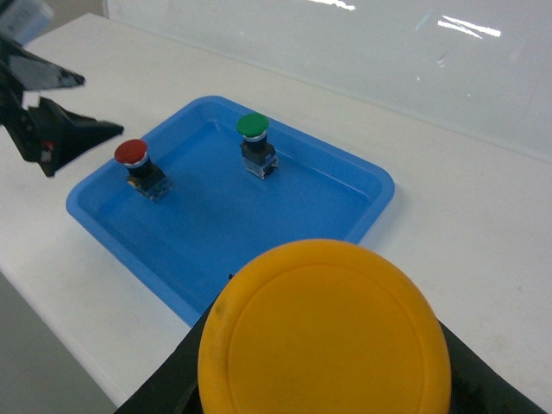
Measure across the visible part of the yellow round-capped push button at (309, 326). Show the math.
True span ≈ 4.3 cm
Edge pixels: (204, 326), (439, 326)
Span in the image = 439 - 204 = 235 px
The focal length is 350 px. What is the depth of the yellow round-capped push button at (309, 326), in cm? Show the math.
Distance = focal length × true span / span in the image = 350 × 4.3 / 235 = 6.4 cm
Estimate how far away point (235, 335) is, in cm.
6.2
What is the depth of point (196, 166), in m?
0.463
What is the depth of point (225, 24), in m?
0.635
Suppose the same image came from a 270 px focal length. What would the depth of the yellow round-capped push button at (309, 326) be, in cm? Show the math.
Distance = focal length × true span / span in the image = 270 × 4.3 / 235 = 4.9 cm
